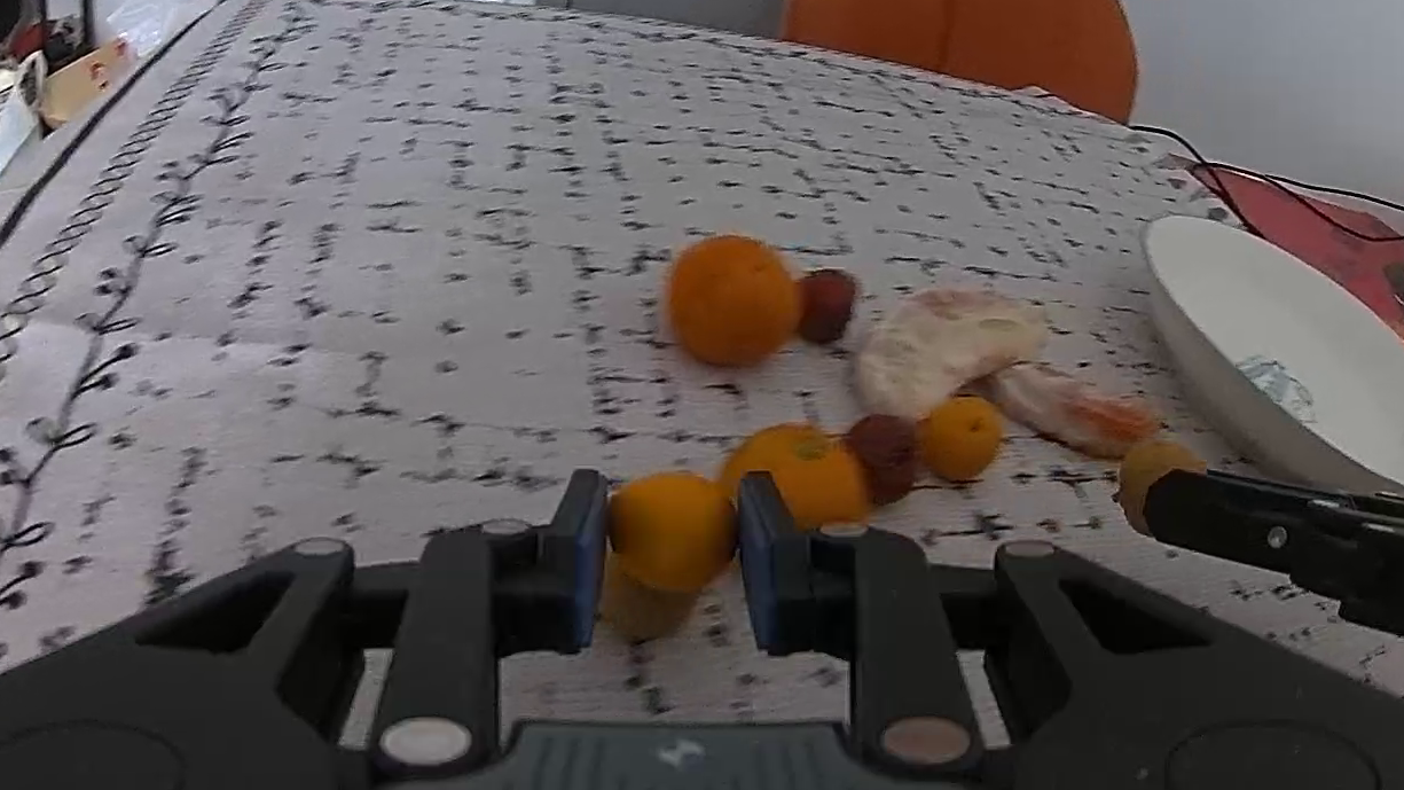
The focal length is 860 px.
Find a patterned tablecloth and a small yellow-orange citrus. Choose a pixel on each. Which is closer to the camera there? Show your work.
Patterned tablecloth: at (343, 236), depth ≈ 27.8 cm
Small yellow-orange citrus: at (675, 540), depth ≈ 13.0 cm
Compare the depths: 13.0 < 27.8
Closer to the camera: small yellow-orange citrus
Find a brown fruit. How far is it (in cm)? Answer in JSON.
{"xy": [641, 611], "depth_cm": 17.6}
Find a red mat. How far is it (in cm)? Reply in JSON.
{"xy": [1306, 213], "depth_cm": 64.7}
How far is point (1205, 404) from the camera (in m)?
0.304
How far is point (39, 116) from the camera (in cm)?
124.7
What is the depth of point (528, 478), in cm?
21.6
